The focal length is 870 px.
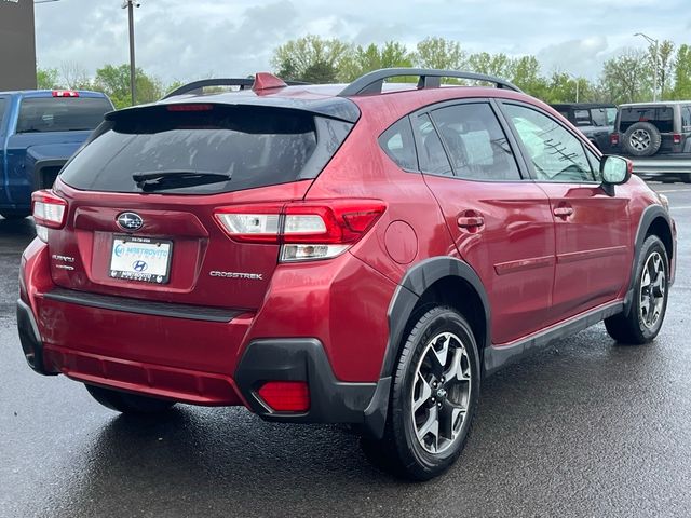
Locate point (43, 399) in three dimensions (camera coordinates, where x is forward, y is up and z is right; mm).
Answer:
(4730, -762, -1632)

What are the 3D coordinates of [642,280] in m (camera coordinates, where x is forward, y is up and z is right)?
(5.74, -0.14, 1.95)

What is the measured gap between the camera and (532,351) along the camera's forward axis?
4441mm

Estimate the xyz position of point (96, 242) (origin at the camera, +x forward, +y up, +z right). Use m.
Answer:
(3.53, 0.07, -1.00)

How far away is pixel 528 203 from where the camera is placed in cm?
427

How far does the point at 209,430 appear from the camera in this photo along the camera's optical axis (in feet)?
14.0

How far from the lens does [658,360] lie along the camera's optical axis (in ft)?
18.1

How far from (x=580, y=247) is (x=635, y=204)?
936 millimetres

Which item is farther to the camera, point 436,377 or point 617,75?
point 617,75

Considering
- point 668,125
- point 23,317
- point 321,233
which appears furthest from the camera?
point 668,125

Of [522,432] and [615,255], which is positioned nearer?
[522,432]

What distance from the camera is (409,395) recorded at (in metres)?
3.46

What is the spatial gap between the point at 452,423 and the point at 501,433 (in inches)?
22.6

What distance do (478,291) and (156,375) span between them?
1436mm

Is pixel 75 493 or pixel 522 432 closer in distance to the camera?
pixel 75 493

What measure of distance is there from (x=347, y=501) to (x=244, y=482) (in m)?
0.46

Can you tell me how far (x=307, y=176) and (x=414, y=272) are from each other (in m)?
0.58

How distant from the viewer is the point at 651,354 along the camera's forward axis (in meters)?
5.68

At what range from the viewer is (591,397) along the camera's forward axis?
189 inches

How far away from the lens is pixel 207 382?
3227 mm

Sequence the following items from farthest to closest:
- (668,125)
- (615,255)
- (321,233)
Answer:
(668,125) → (615,255) → (321,233)

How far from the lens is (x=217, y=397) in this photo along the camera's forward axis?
3254 mm

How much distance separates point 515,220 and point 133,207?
1.79 meters
